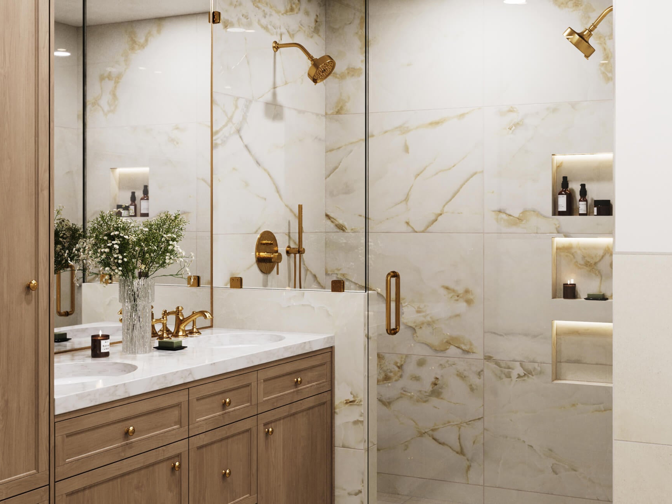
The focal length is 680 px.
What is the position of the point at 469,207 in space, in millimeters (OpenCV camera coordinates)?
(629, -208, 3212)

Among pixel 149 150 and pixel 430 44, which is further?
pixel 430 44

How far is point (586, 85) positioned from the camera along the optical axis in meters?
3.03

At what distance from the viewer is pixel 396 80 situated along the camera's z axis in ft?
11.0

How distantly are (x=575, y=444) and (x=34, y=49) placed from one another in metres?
2.60

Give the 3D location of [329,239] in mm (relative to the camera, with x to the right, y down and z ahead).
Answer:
(-32, -56, 3105)

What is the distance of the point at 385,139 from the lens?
11.0 feet

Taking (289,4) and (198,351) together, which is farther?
(289,4)

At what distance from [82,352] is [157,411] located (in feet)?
1.81

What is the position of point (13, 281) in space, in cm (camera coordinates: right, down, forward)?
(-74, 7, 154)

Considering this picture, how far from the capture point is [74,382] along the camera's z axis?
2.11m

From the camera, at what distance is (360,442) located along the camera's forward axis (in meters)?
2.91

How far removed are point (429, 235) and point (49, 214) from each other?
1.97 meters

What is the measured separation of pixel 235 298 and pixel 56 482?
152 centimetres

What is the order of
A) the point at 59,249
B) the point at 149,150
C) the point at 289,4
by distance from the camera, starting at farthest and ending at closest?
the point at 289,4, the point at 149,150, the point at 59,249

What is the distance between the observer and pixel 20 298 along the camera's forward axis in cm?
156

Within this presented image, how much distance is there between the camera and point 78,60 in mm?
2413

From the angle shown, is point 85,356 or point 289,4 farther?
point 289,4

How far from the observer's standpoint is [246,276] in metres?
3.14

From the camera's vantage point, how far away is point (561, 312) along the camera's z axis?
10.0 ft

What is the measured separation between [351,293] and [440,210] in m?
0.67

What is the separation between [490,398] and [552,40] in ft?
5.44

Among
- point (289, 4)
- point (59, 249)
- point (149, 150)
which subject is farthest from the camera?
point (289, 4)
